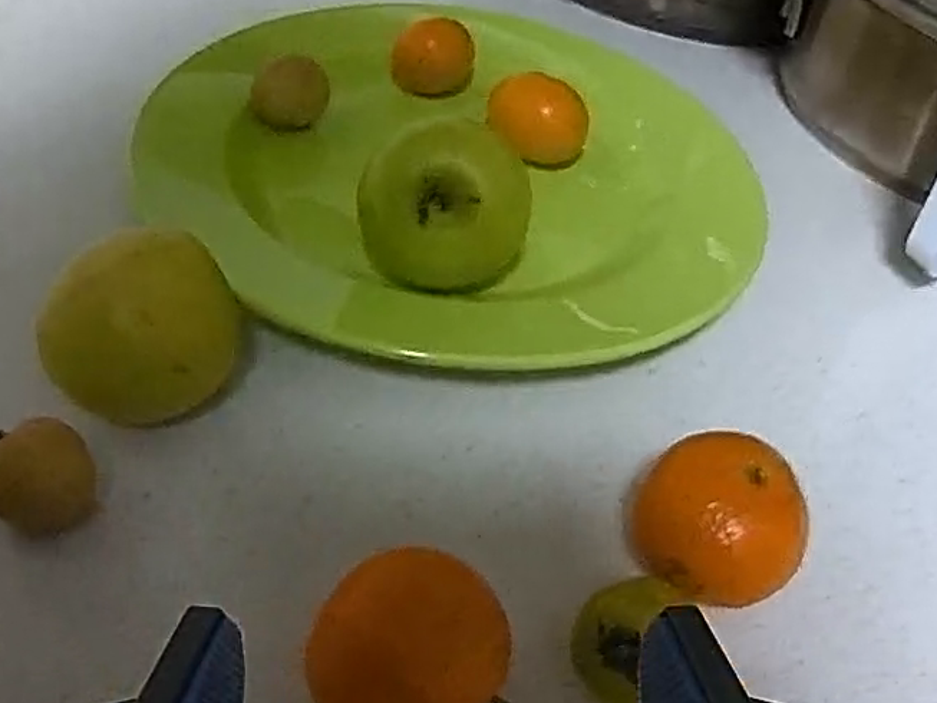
Query: Suppose the image were accidentally flipped horizontally. Would the yellow-green fruit at [138, 327] then show up to the left or right of the orange at [409, 644]?
Result: Right.
Query: To approach the yellow-green fruit at [138, 327], should a gripper at the image's centre head right or left in the picture?
Result: Left.
Query: Dragging both straight at the camera, does the orange at [409, 644] reach it before the green fruit at [441, 191]?
Result: Yes.
Query: Should a rope on the plate at [647, 237] be pulled leftwards to centre it in the frame?
Result: Yes.
Query: Using a depth slice that isolates whichever of the orange at [409, 644] and the green fruit at [441, 191] is nearer, would the slice exclude the green fruit at [441, 191]?
Result: Yes.
